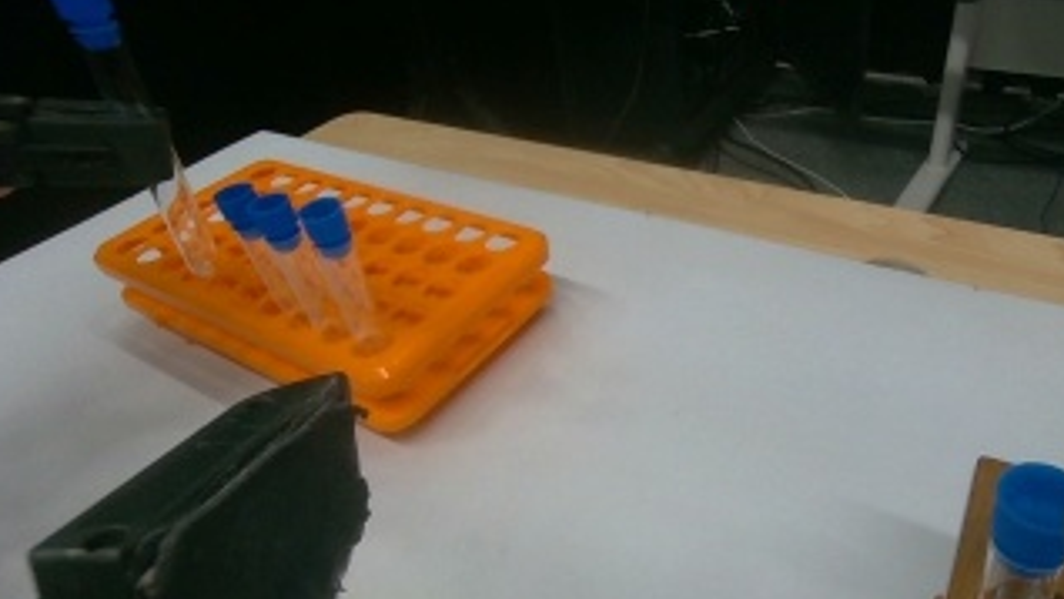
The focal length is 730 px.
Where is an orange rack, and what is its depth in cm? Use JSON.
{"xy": [460, 282], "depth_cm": 34.6}
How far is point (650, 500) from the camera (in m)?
0.300
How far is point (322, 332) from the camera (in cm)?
32.7
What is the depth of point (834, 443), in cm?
31.2
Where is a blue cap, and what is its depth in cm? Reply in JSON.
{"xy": [1035, 486], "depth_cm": 13.8}
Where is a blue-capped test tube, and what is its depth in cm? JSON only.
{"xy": [322, 215], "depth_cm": 26.6}
